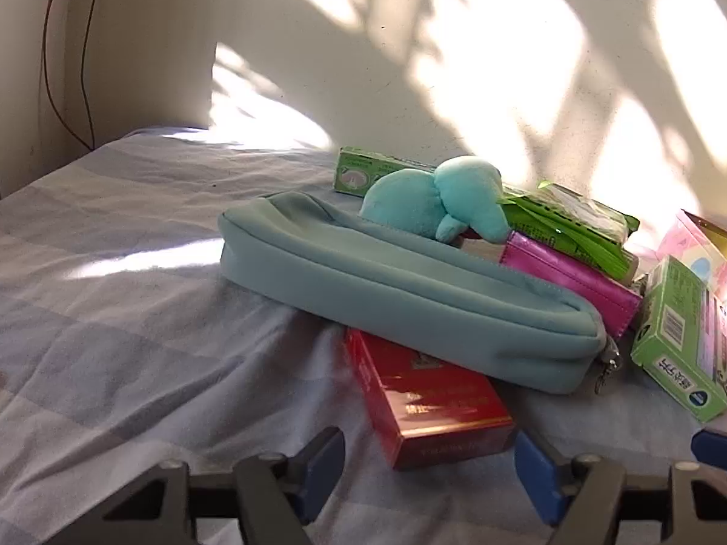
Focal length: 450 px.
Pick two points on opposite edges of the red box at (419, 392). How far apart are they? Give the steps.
Physical size ≈ 5.5 cm
Endpoints: (367, 411), (475, 372)
Apparent size = sqrt((475 - 367)^2 + (411 - 372)^2) = 115 px
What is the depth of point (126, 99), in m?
0.432
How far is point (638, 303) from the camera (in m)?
0.266
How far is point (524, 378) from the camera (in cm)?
21.3
